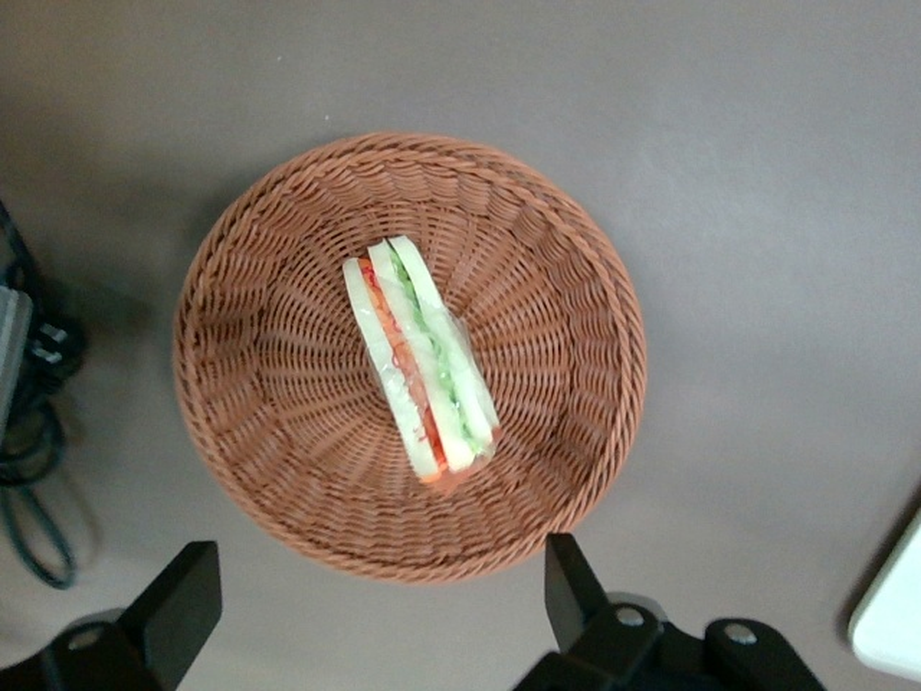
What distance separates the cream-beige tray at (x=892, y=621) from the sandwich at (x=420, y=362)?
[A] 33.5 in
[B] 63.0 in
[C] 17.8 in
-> [C]
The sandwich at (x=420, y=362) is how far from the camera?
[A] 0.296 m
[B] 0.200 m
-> [A]
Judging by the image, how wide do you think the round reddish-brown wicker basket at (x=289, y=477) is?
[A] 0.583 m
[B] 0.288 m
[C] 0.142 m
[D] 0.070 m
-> [B]
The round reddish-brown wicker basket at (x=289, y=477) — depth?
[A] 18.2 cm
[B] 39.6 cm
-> [B]
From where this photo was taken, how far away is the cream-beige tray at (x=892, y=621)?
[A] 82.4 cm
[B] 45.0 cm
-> [B]
